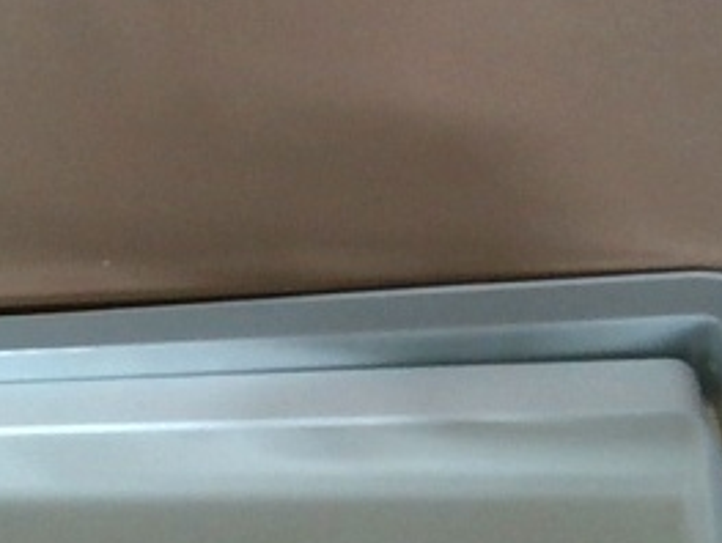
estimated 3D distance, point (374, 409) to point (399, 50) (cm): 6.5
farthest of point (179, 371) and point (399, 50): point (179, 371)
point (286, 133) range from camera (cm): 17.9
range point (179, 371) to point (212, 67) (cm): 6.1
